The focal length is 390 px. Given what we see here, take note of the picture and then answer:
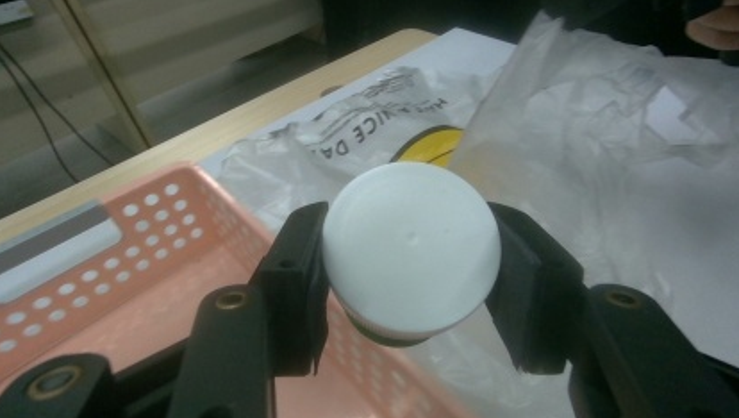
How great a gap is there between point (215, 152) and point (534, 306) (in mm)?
422

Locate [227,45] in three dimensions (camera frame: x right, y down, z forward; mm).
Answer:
(-567, -653, 1530)

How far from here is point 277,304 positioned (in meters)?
0.070

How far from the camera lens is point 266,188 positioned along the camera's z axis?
0.313 metres

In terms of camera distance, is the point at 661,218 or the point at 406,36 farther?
the point at 406,36

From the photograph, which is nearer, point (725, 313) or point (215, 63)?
point (725, 313)

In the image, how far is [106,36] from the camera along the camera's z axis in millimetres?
1217

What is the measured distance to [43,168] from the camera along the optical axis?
1527 mm

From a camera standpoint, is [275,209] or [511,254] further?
[275,209]

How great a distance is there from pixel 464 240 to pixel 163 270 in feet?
0.974

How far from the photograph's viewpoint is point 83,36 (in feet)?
3.852

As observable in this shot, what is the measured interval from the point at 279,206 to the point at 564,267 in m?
0.269

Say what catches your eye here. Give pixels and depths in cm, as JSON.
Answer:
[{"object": "pink basket", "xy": [124, 254], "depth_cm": 27.9}]

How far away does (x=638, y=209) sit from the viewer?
0.334 meters

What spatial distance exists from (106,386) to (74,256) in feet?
0.848

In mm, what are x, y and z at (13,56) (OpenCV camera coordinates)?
(-1001, -429, 1071)

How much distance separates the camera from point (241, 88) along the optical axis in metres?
1.812

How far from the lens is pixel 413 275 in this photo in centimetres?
7.1
